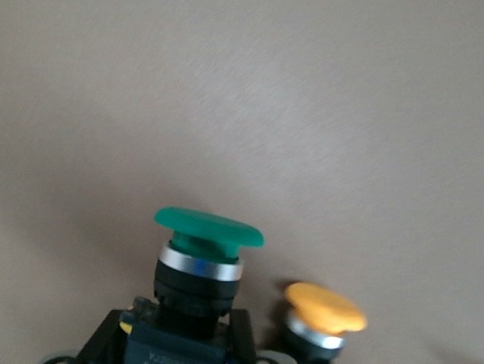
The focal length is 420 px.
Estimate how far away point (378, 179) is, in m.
0.216
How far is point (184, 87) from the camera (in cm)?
21.5
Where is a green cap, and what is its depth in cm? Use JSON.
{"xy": [207, 226], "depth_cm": 13.8}
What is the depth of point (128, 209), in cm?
21.9
